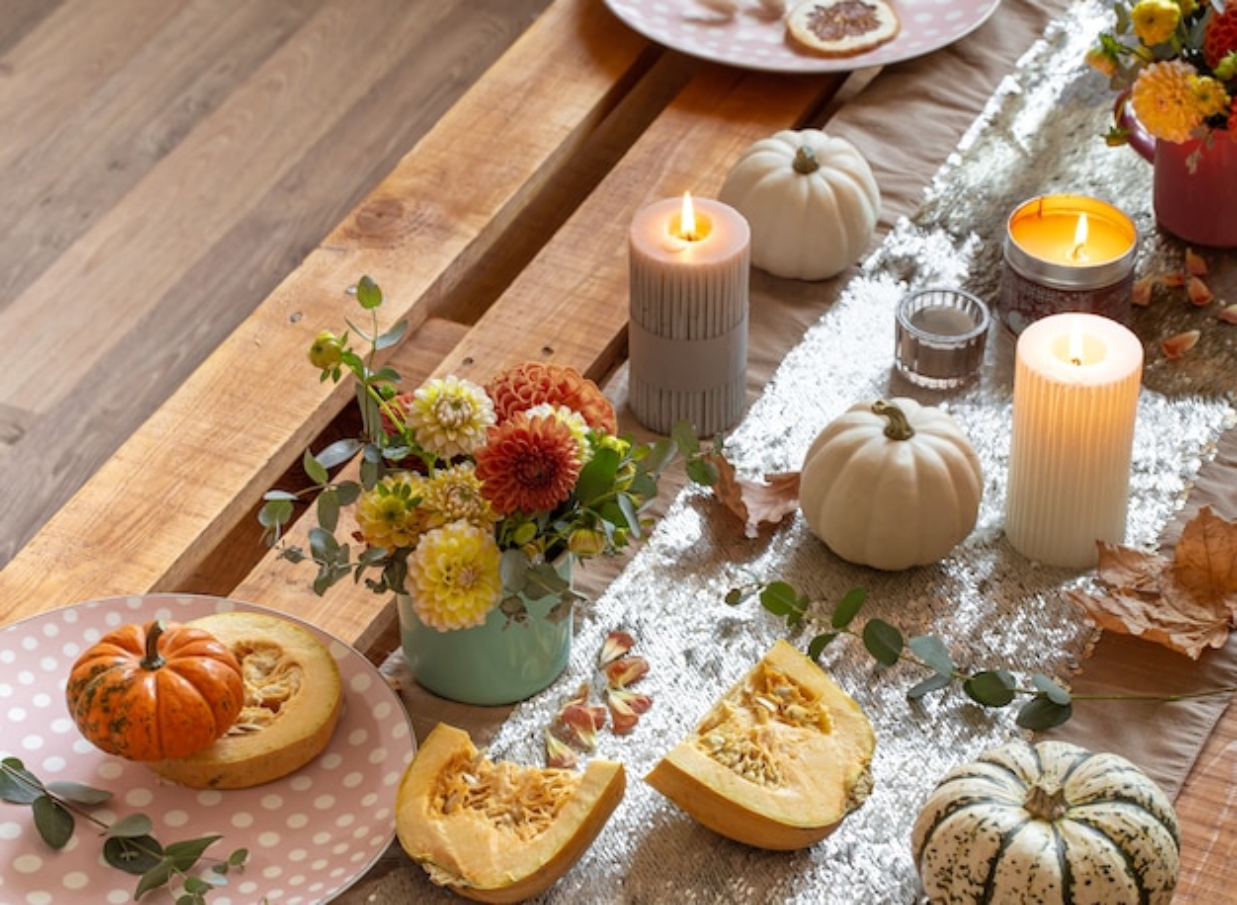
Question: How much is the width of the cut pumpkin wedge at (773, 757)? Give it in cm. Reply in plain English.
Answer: In reality, the cut pumpkin wedge at (773, 757) is 11 cm wide.

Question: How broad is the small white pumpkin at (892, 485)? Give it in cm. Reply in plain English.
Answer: In reality, the small white pumpkin at (892, 485) is 11 cm wide.

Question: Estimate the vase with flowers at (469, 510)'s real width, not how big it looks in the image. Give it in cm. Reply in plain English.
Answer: The span of the vase with flowers at (469, 510) from edge to edge is 21 cm.

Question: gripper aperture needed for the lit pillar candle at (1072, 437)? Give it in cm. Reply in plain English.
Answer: The breadth of the lit pillar candle at (1072, 437) is about 7 cm.

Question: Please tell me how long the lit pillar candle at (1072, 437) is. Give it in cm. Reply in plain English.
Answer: From one end to the other, the lit pillar candle at (1072, 437) is roughly 15 cm.

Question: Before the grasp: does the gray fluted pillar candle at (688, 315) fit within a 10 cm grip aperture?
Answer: yes

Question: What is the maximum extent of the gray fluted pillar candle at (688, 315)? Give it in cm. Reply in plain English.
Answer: The estimated length of the gray fluted pillar candle at (688, 315) is 15 cm.

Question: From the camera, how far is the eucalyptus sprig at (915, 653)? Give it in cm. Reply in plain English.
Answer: The eucalyptus sprig at (915, 653) has a depth from the camera of 181 cm.

